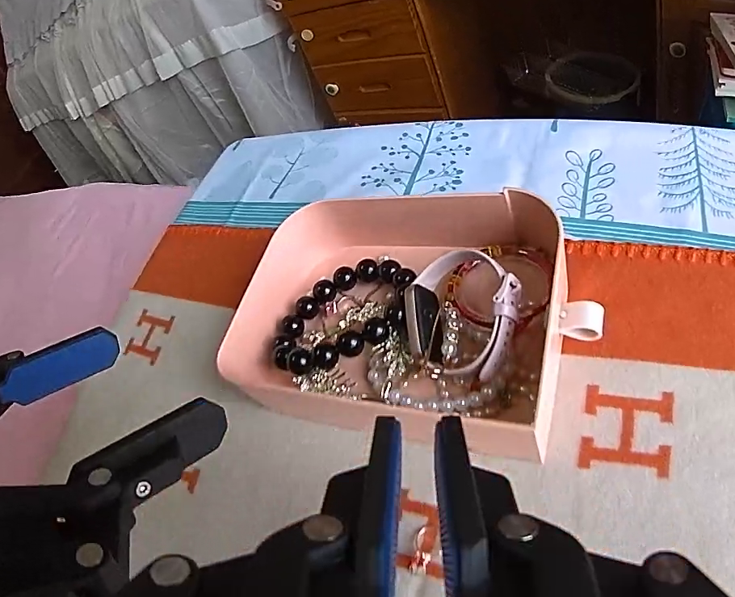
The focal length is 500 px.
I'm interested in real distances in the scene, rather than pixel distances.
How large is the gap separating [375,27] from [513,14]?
424 mm

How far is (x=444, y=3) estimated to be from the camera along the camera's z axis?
0.973m

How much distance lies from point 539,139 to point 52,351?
1.115 feet

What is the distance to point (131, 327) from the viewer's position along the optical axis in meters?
0.392

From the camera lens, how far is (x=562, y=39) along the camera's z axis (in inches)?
44.46

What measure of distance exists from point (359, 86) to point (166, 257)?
0.908 meters

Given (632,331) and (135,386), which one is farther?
(135,386)

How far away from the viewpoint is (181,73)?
118.6 centimetres

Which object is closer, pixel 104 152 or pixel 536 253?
pixel 536 253

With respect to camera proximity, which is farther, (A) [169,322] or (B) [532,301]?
(A) [169,322]

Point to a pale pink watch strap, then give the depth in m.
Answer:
[507,312], 0.225 m

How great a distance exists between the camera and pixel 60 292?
73.5 centimetres

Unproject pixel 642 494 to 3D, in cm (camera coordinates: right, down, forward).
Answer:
(12.4, 9.1, 18.7)

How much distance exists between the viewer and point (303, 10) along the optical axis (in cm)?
101.1

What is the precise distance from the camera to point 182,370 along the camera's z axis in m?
0.340

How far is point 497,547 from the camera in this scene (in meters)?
0.069

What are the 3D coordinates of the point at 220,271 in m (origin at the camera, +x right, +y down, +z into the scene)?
(-0.117, -0.022, 0.383)

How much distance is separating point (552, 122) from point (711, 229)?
15.5cm
